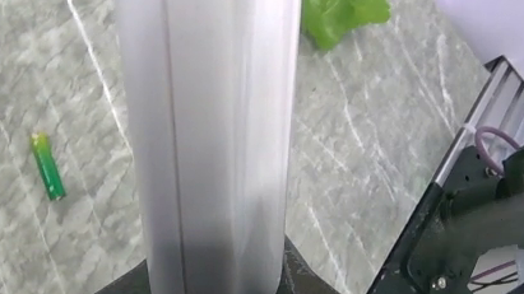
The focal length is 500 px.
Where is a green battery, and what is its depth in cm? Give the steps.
Pixel: (40, 140)
Edge pixels: (37, 134), (58, 198)
Size in the image = √((58 − 37)² + (198 − 134)²) = 67 px
Real size ≈ 4.3 cm
Depth = focal length × real size / size in the image = 500 × 4.3 / 67 = 32.1 cm
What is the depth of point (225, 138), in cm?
6.1
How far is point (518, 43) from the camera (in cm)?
64.4
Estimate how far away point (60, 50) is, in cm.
34.7
